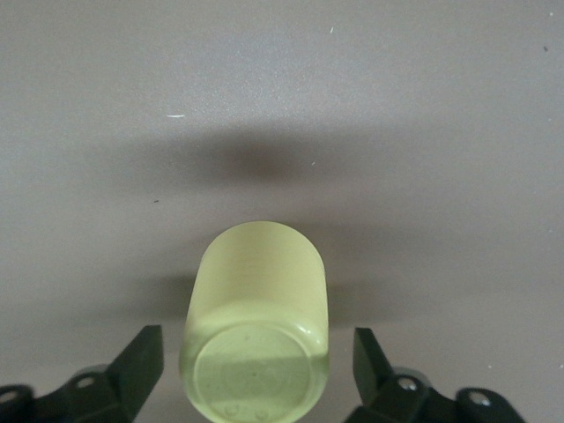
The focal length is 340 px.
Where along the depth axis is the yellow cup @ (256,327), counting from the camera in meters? 0.120
